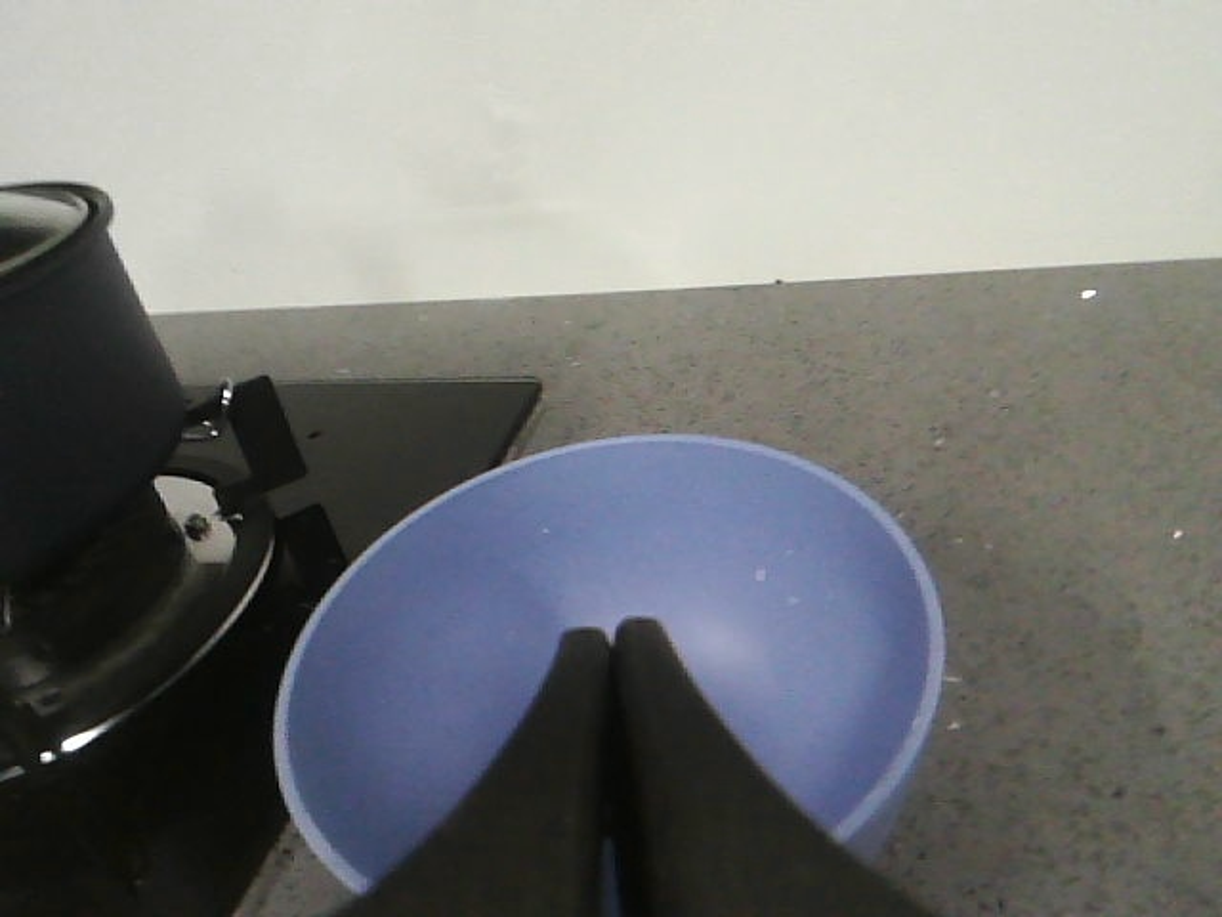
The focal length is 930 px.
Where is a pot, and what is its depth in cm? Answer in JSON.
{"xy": [90, 396], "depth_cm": 28.7}
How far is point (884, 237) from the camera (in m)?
0.488
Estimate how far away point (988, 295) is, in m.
0.456
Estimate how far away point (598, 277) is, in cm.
53.3
